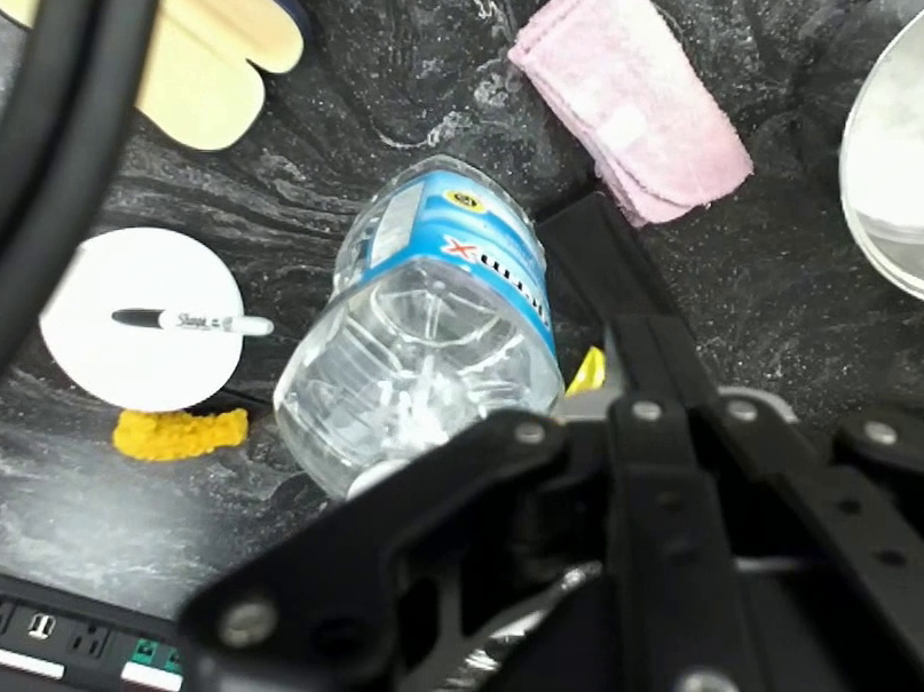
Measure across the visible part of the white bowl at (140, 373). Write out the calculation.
Physical size ≈ 11.5 cm
Edge pixels: (88, 392), (207, 248)
Size in pixels = √((207 - 88)² + (392 - 248)²) = 187 px
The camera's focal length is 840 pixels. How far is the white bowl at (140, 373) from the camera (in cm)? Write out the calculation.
Depth = focal length · physical size / size in pixels = 840 · 11.5 / 187 = 51.7 cm
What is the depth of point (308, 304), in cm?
54.9
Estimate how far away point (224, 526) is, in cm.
62.7
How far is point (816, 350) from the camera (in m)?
0.571
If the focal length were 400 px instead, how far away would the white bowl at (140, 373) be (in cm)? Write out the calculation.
Depth = focal length · physical size / size in pixels = 400 · 11.5 / 187 = 24.6 cm
